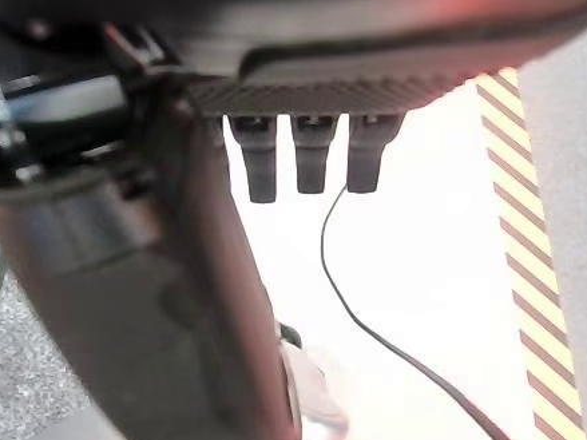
Prompt: Tell me the distance from the viewpoint to the spot at x=229, y=114.
Response: Around 3.1 in.

Prompt: Please verify whether the lens is less than 4.7 in from the spot at x=135, y=79.
Response: yes

Prompt: Estimate the extra distance from the camera to the spot at x=429, y=302 compared with the spot at x=40, y=195.
Response: The spot at x=429, y=302 is 24.5 in farther back.

Prompt: How far back from the lens is the spot at x=379, y=293?
Response: Approximately 26.4 in.

Prompt: how far away is the spot at x=186, y=125 from the camera in this shot
Response: I'd say 2.5 in.

Prompt: Tell me how far into the scene the spot at x=350, y=80 sits, measured from the camera.
Response: About 2.5 in from the camera.

